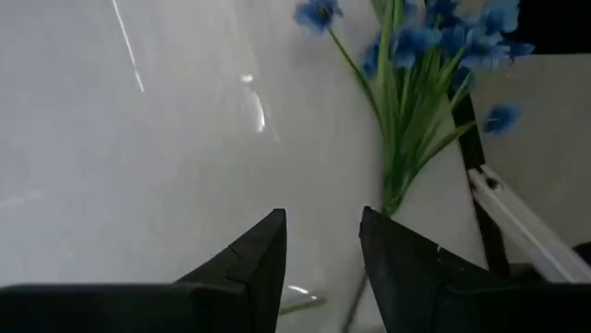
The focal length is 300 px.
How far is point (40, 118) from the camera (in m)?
0.203
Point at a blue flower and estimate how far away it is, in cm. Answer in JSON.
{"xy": [503, 115], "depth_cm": 27.9}
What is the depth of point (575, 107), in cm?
29.3
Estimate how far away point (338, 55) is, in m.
0.242
